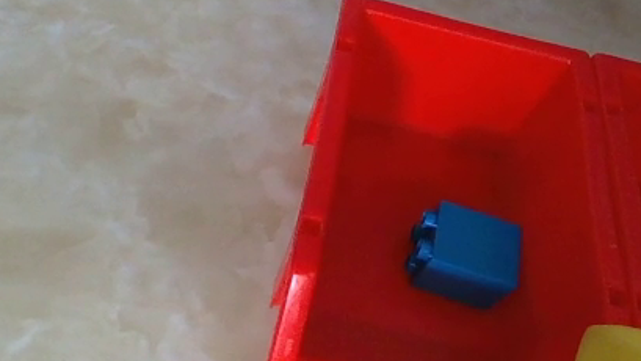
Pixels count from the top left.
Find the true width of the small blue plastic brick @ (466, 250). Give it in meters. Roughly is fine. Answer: 0.05 meters
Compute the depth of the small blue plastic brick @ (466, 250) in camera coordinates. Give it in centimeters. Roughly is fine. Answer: 27 centimeters
